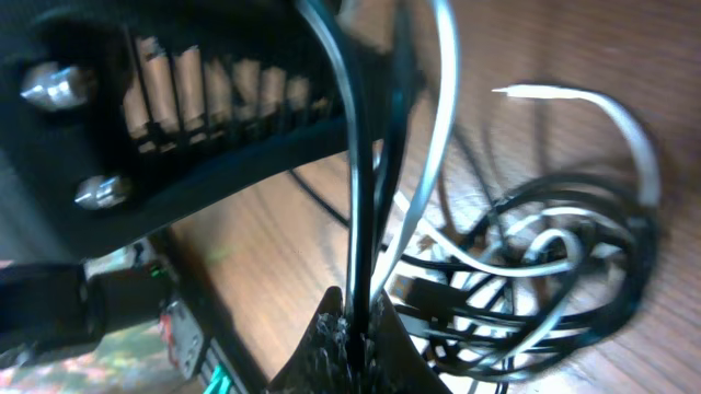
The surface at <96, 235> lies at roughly 7 cm from the camera.
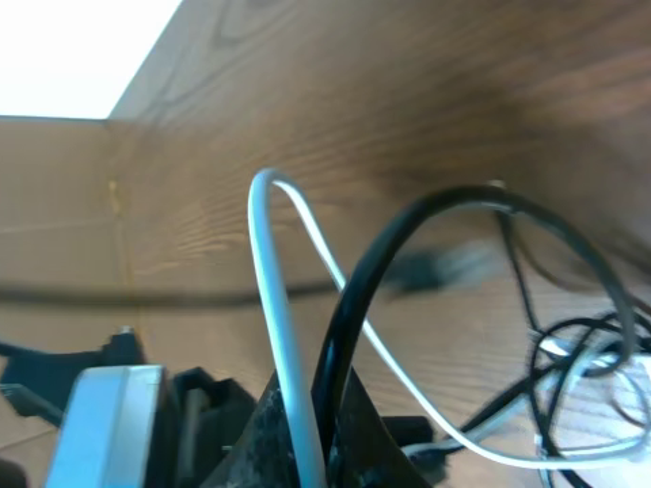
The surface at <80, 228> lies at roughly 86 cm from the camera.
